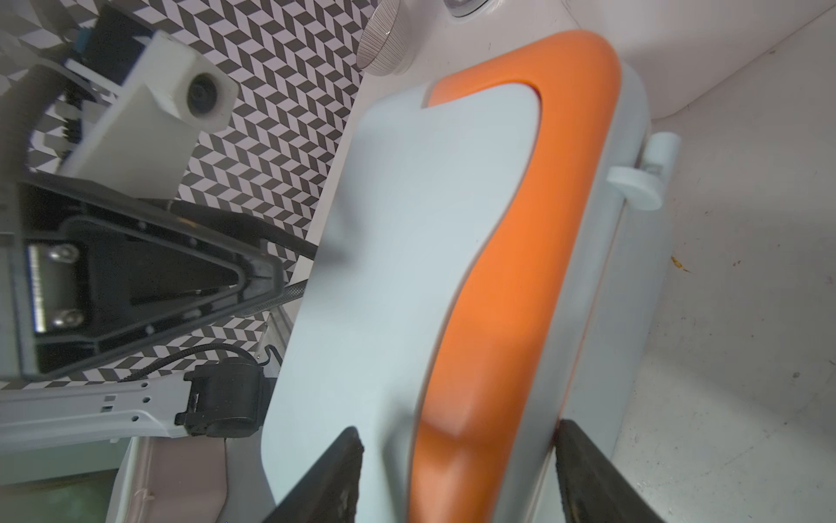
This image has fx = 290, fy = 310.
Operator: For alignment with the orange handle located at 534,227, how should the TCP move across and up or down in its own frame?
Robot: The alignment correction needed for the orange handle located at 534,227 in the end effector's frame is 2.6 centimetres right and 6.2 centimetres up.
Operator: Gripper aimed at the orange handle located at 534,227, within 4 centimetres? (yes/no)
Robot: No.
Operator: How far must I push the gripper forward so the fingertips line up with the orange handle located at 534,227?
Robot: Counting only the direction the gripper points, the orange handle located at 534,227 is ahead of the jaw tips by 1.5 centimetres.
